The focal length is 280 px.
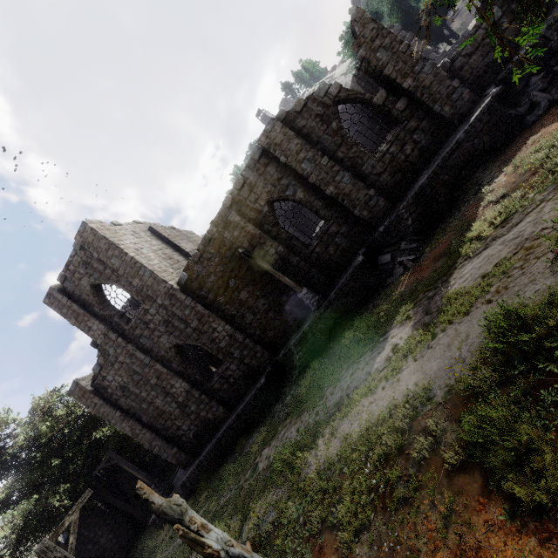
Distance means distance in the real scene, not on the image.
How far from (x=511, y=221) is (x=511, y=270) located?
1964 millimetres

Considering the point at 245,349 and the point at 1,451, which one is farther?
the point at 1,451

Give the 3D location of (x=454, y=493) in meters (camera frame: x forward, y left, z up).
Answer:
(4.36, -2.74, -3.36)

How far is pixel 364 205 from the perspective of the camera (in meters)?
13.2

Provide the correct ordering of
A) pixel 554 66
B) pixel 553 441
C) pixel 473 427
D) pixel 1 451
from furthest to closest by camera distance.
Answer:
pixel 1 451
pixel 554 66
pixel 473 427
pixel 553 441

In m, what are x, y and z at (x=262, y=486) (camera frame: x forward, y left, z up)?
(9.38, 0.54, -6.96)

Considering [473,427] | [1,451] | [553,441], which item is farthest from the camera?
[1,451]

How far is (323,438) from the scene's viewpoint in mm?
8406

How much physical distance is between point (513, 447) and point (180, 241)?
2067 cm

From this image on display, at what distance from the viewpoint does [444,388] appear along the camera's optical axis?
5.79 metres

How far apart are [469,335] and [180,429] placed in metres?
18.0

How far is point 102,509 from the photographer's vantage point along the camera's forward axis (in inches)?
910

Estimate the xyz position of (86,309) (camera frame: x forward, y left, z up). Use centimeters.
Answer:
(1664, 1147, -179)

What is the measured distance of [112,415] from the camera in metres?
18.0

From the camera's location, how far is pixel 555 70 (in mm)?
9617

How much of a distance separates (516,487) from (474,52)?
1544 centimetres

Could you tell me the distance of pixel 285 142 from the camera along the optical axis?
42.7 ft

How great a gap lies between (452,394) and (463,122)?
1178cm

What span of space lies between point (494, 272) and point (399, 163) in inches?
324

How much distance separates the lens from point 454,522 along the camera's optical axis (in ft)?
13.4

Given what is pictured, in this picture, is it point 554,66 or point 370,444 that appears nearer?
point 370,444

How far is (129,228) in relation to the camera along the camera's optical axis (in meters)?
18.5

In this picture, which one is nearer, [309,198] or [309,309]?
[309,198]
